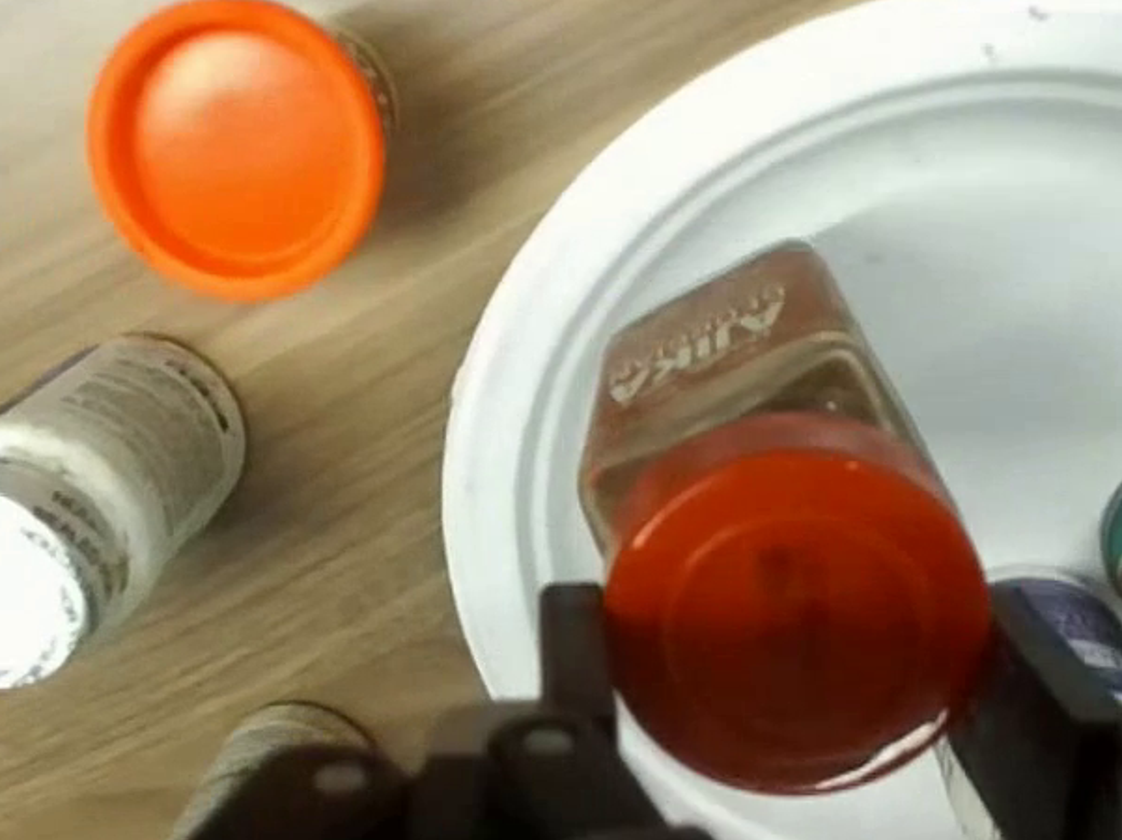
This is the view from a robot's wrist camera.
(1) need width of the red cap at (803,581)
A: 1.7 inches
B: 0.9 inches
Solution: A
(2) If I'm looking through this camera, how far away is the red cap at (803,581)?
A: 2.6 inches
B: 3.9 inches
C: 5.9 inches
Solution: C
